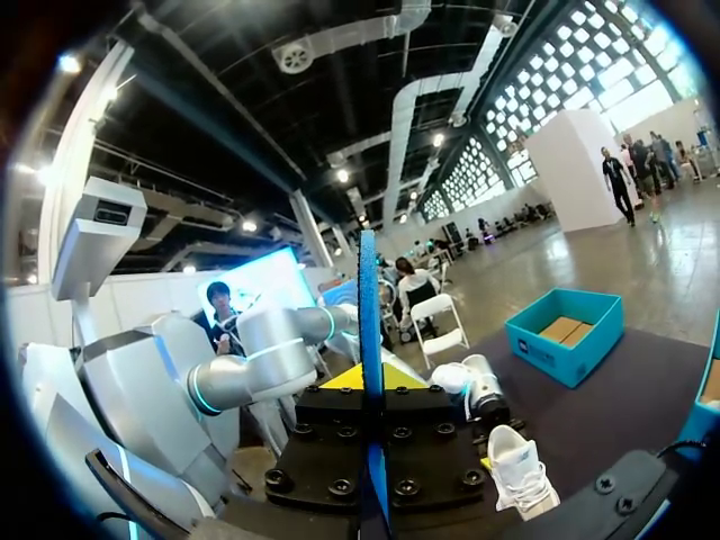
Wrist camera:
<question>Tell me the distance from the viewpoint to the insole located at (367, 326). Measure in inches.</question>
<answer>It's about 3.6 inches away.</answer>
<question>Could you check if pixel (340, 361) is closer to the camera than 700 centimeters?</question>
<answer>Yes.</answer>
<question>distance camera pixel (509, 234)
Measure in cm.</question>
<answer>It's 675.7 centimeters away.</answer>
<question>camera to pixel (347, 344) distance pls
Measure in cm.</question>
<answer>Estimated at 74.7 centimeters.</answer>
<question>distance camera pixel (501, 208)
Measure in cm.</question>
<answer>Maybe 671.0 centimeters.</answer>
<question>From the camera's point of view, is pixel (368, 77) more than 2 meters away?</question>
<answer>Yes.</answer>
